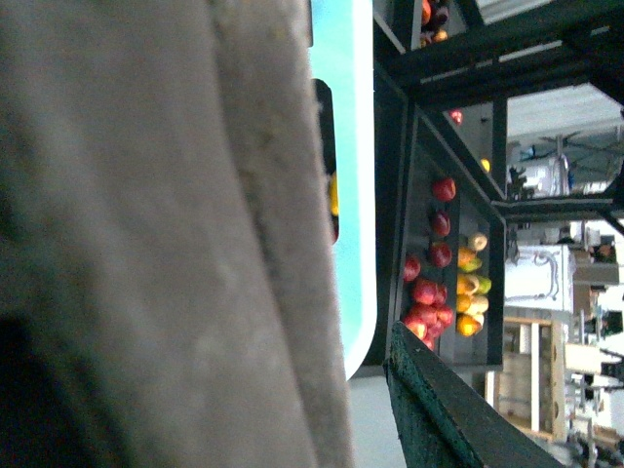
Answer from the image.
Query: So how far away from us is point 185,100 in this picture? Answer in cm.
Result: Roughly 8.8 cm.
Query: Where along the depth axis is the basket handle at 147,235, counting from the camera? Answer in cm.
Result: Approximately 8.3 cm.
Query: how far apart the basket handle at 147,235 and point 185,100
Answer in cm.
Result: roughly 3.2 cm
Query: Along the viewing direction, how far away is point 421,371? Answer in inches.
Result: Point 421,371 sits about 3.2 in away.
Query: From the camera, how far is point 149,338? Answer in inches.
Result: Point 149,338 sits about 3.2 in away.
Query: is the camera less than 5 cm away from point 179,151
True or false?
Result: false
